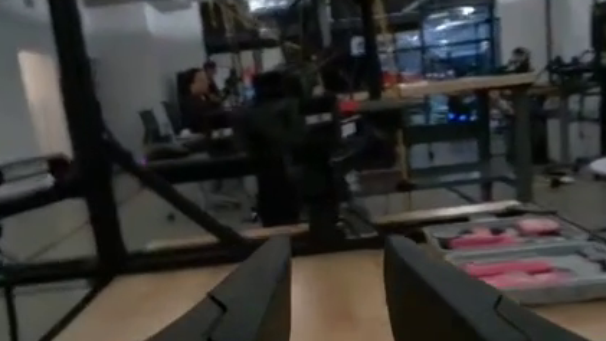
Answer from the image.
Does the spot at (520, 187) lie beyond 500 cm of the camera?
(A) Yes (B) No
B
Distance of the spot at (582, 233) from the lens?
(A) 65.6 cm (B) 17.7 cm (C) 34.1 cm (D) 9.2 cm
A
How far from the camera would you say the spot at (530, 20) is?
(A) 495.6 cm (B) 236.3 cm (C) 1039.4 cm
A
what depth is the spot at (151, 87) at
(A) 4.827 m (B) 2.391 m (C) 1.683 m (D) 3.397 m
A
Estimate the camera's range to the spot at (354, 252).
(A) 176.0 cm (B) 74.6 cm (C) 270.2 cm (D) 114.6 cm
B
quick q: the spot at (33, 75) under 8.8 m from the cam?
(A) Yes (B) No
A
